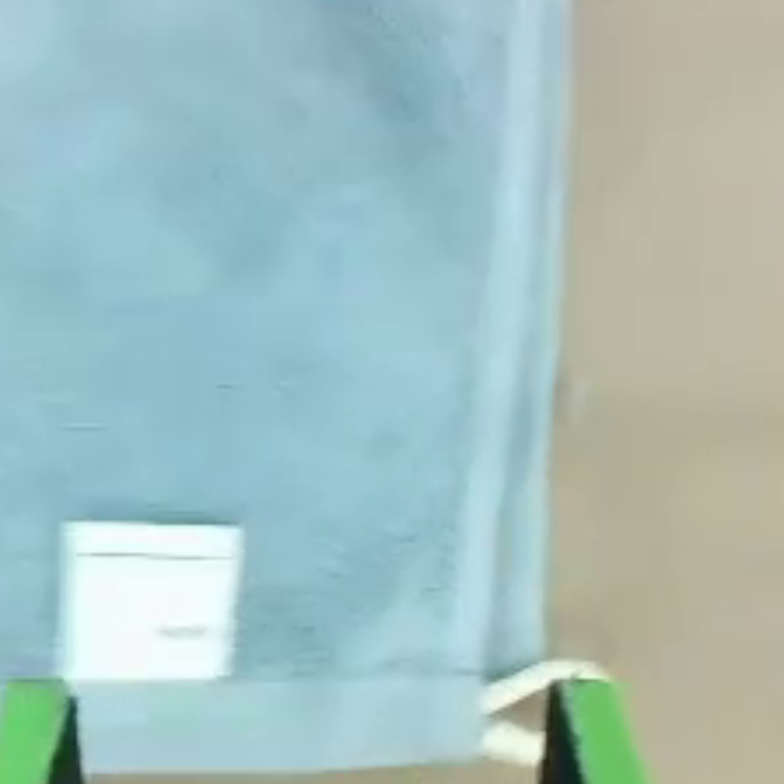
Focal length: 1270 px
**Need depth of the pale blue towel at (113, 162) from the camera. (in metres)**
It's 0.231 metres away.

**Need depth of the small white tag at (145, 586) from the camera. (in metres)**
It's 0.248 metres away.

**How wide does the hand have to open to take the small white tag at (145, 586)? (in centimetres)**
That'd be about 3.4 centimetres.

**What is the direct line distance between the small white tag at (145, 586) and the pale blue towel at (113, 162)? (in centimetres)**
Just about 8.2 centimetres.

